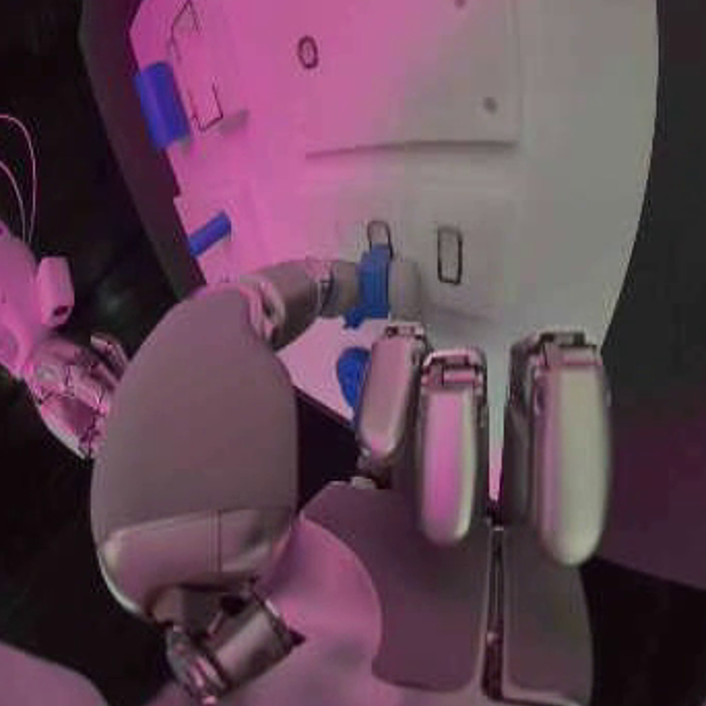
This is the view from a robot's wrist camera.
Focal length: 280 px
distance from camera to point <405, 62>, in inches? 3.2 inches
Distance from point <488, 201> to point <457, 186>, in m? 0.014 meters
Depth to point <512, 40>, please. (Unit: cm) 5.8 centimeters
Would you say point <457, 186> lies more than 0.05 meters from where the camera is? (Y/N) Y
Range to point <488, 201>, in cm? 9.8 centimeters
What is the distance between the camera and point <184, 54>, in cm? 12.2 centimeters
